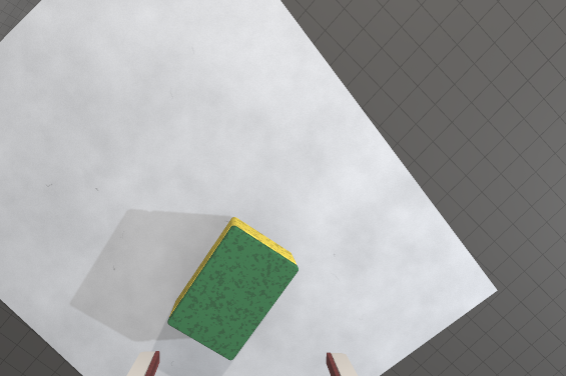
shift to point the gripper at pixel (x=104, y=13) - 10.2 centimetres to the left, 17.9 centimetres up.
lateral gap from the fingertips to the sponge - 0.8 centimetres to the left.
the sponge along-axis offset from the gripper tips - 11.8 centimetres.
